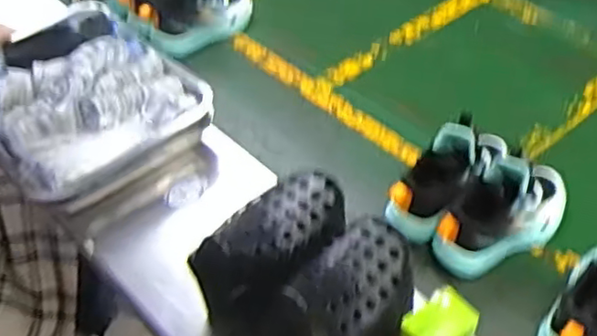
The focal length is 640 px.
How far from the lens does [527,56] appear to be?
1013 mm

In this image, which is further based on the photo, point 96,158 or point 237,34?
point 237,34

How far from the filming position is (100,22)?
93.2 cm

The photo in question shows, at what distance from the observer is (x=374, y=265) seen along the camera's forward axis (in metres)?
0.559

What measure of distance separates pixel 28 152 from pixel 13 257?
0.857 ft

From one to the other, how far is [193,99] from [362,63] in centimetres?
32.0

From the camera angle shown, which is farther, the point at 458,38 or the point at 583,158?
the point at 458,38

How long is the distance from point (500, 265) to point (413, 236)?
107 mm

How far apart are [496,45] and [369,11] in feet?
0.764

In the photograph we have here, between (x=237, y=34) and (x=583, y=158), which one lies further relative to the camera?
(x=237, y=34)

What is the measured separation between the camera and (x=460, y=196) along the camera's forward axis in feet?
2.426

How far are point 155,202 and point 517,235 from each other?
0.450m

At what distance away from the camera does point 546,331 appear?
657 mm

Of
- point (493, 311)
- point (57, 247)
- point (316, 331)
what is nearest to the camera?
point (316, 331)

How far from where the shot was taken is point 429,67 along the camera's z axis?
99.8cm

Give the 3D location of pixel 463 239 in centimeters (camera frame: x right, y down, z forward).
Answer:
(18.9, 8.2, 72.1)

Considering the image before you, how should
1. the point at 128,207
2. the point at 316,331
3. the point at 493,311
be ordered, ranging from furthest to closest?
the point at 128,207
the point at 493,311
the point at 316,331

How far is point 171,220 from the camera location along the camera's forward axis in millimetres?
816

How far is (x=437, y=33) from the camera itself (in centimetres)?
107.4

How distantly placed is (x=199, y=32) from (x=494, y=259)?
580 millimetres

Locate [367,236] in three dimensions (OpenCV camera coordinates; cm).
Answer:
(6.2, 6.3, 57.7)

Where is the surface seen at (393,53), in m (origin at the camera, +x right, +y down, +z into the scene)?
(0.156, -0.188, 1.046)

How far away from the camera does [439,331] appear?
52.3 centimetres
